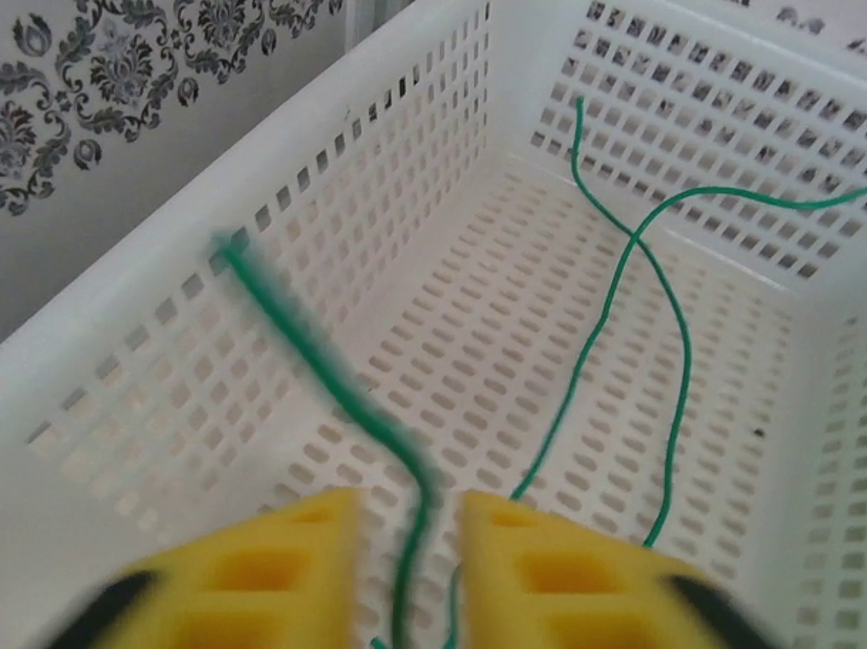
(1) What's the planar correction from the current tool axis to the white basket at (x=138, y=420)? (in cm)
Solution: Move the gripper 7.9 centimetres left and 2.8 centimetres down.
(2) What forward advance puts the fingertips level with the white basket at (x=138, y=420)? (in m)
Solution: 0.063 metres in the pointing direction.
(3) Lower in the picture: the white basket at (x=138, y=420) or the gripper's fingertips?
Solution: In the picture, the gripper's fingertips appear lower than the white basket at (x=138, y=420).
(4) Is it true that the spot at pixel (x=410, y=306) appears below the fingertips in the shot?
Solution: No.
